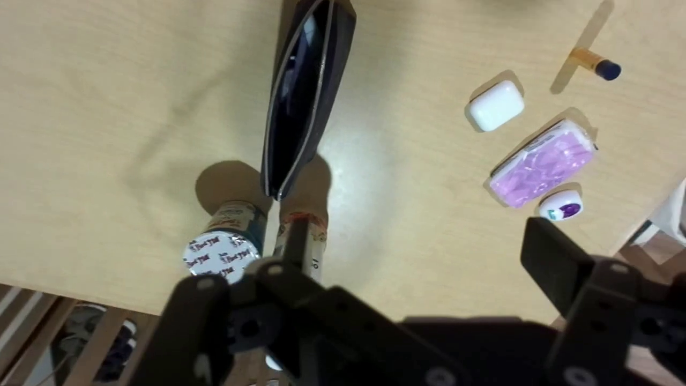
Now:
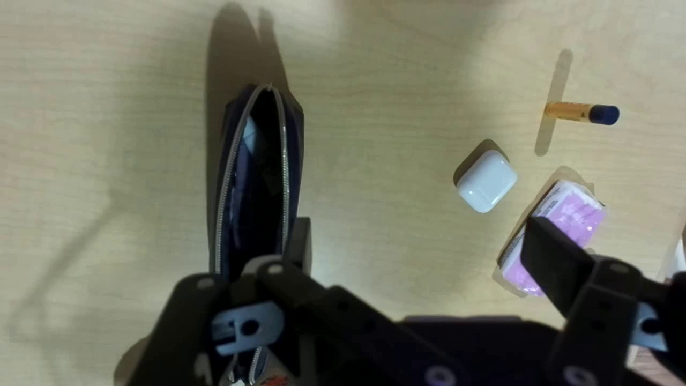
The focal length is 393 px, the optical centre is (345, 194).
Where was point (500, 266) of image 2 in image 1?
[491, 177]
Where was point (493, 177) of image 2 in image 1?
[503, 104]
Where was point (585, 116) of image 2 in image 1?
[593, 67]
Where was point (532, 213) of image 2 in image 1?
[531, 142]
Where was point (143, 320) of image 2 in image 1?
[218, 150]
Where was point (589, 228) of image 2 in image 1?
[574, 165]
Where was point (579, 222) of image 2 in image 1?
[567, 158]
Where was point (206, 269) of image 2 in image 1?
[264, 125]
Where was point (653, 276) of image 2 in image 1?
[630, 220]
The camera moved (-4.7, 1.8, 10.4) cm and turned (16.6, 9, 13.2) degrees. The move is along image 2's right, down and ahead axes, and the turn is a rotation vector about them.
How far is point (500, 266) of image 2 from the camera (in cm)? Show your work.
In image 1: (491, 177)
Lens distortion: small
With the camera's turn undone = (491, 177) rotated by (-16.6, -9, -13.2) degrees = (432, 265)
Shift in x = 432 − 500 = -68 px
Pixels from centre = 432 − 345 = 87 px
Depth = (focal length × move right − pixels from centre × move ahead) / shift = (393 × (-4.7) − 87 × 10.4) / (-68) = (-1847.1 − 904.8) / (-68) = -2751.9 / (-68) = 40.5 cm
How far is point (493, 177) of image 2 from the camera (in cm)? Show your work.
In image 1: (503, 104)
Lens distortion: small
With the camera's turn undone = (503, 104) rotated by (-16.6, -9, -13.2) degrees = (421, 196)
Shift in x = 421 − 493 = -72 px
Pixels from centre = 421 − 345 = 76 px
Depth = (focal length × move right − pixels from centre × move ahead) / shift = (393 × (-4.7) − 76 × 10.4) / (-72) = (-1847.1 − 790.4) / (-72) = -2637.5 / (-72) = 36.6 cm
